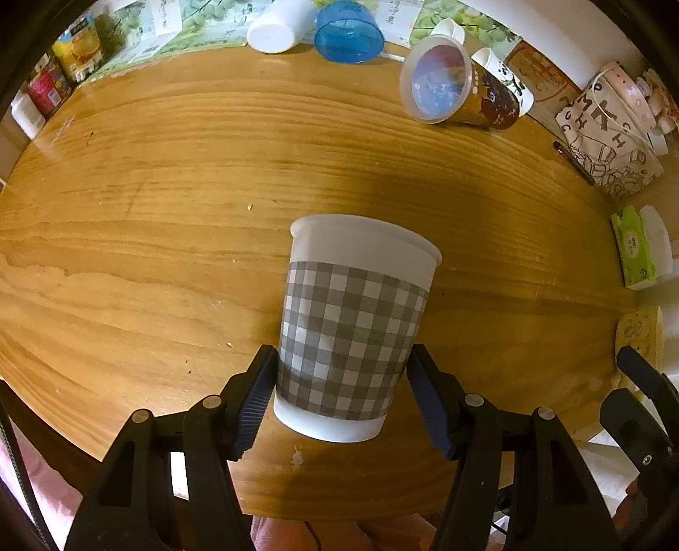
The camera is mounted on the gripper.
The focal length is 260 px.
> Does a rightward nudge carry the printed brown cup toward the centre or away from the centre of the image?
away from the centre
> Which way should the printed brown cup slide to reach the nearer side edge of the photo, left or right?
right
